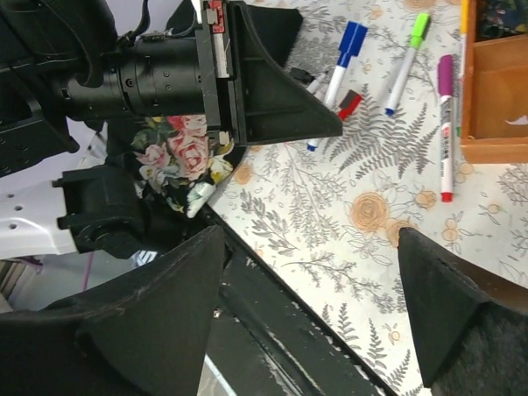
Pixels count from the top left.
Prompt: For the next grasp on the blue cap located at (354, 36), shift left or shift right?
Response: right

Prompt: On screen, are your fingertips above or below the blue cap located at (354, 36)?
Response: below

